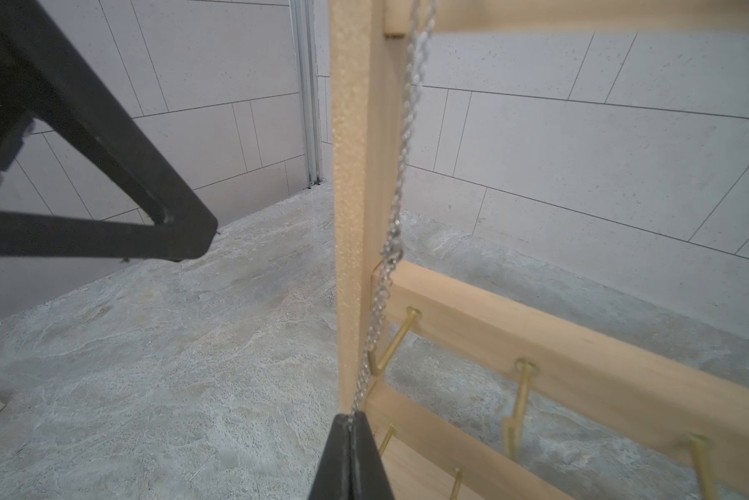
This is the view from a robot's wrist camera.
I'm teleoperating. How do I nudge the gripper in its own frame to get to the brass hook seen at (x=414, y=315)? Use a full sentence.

The TCP reaches the brass hook seen at (x=414, y=315) after a tool-frame translation of 2.5cm to the right, 2.2cm up and 2.8cm forward.

